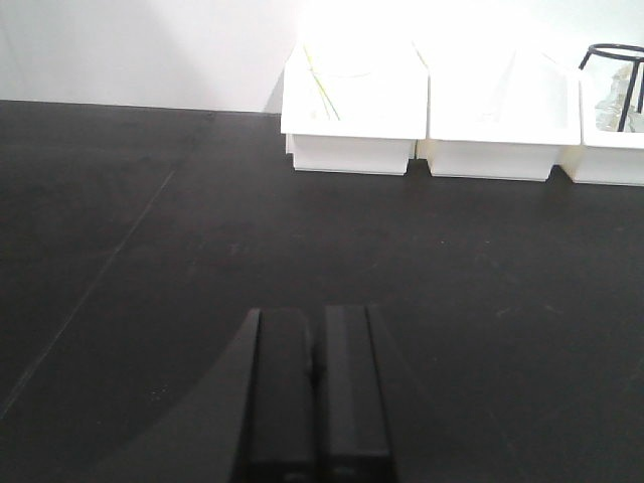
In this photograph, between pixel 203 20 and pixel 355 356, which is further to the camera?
pixel 203 20

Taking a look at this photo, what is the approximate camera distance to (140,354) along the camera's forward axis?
0.322m

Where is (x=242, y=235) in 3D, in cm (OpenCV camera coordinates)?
(-6.3, 1.5, 44.8)

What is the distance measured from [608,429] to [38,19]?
799 mm

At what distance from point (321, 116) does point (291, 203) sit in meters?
0.147

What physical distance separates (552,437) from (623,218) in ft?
0.987

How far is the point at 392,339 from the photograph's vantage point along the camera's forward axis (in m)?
0.340

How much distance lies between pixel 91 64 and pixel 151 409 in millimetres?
607

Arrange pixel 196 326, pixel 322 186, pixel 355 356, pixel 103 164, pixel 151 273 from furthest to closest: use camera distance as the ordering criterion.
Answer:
pixel 103 164 → pixel 322 186 → pixel 151 273 → pixel 196 326 → pixel 355 356

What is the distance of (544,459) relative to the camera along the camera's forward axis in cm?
26.6

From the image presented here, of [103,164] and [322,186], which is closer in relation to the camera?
[322,186]

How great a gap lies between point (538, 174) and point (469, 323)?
27.0 centimetres

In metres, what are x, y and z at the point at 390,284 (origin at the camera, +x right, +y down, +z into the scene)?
(0.062, 0.051, 0.392)

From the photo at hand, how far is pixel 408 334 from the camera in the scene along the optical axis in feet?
1.129

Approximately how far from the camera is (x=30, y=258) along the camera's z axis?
0.412 m

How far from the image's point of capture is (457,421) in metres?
0.285

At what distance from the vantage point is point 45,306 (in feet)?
1.185

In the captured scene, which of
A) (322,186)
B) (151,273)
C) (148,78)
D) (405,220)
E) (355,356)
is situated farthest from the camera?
(148,78)

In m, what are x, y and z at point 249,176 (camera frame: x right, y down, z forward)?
(-0.070, -0.048, 0.555)

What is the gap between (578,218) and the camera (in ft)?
1.612

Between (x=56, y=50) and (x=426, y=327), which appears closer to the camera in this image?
(x=426, y=327)

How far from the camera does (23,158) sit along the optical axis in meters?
0.587

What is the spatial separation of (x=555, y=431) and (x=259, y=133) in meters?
0.499
